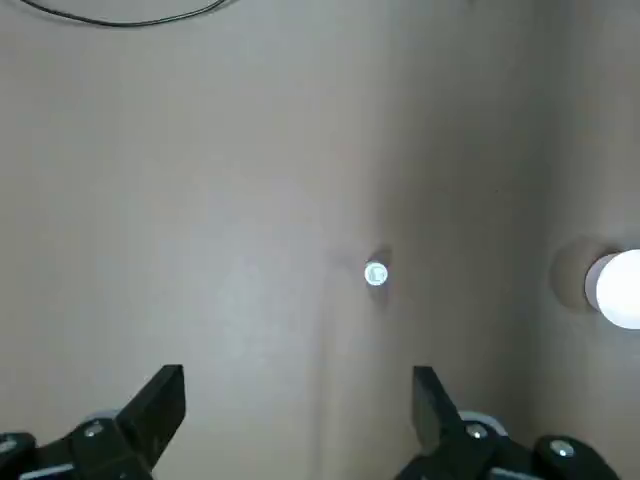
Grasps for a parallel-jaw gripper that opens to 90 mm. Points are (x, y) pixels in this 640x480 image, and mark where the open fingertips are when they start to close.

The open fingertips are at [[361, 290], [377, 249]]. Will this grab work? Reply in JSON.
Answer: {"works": true}

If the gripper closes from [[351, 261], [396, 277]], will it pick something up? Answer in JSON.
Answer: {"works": true}

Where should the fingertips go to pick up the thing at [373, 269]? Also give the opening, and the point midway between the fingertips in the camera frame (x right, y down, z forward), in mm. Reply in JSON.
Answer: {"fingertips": [[361, 281], [386, 260]], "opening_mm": 52, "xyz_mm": [81, 40, 602]}

